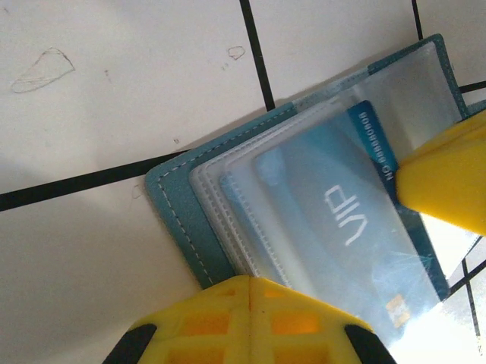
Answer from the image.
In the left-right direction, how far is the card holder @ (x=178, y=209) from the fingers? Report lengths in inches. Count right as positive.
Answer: -0.8
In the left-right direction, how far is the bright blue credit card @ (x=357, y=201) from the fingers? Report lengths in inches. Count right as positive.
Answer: 1.5
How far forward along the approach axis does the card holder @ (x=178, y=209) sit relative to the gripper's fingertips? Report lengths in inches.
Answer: 0.2
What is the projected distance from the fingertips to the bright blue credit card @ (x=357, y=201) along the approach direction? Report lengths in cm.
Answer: 2.3
